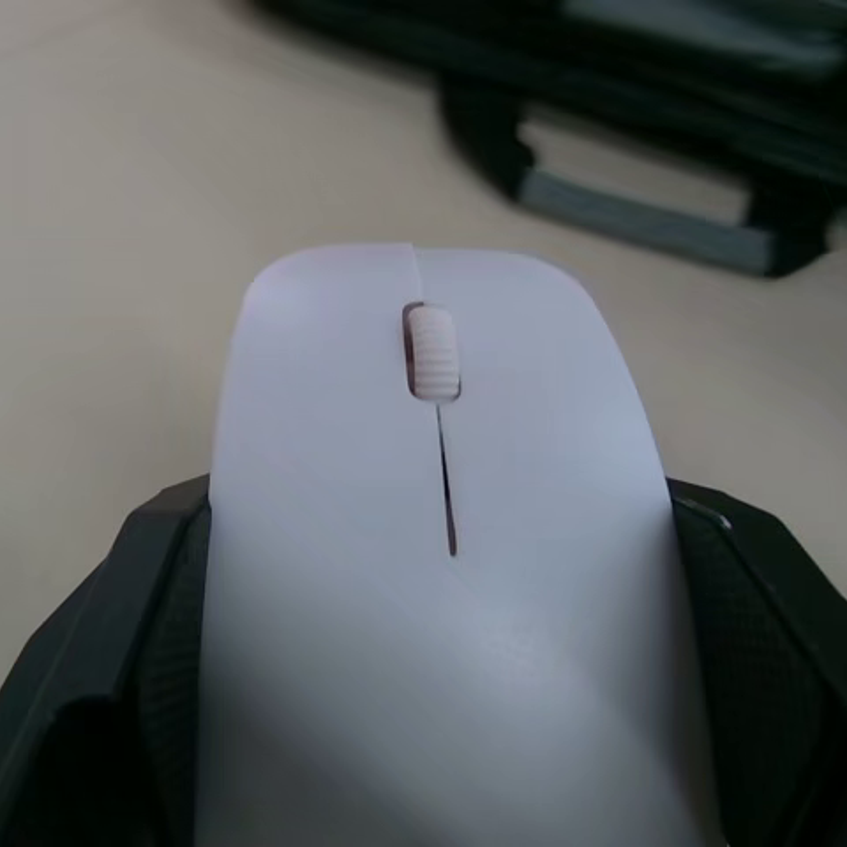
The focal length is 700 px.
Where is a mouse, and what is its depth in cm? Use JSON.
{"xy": [450, 648], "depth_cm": 6.8}
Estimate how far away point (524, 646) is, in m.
0.069
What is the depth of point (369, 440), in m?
0.080
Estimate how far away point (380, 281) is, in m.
0.098
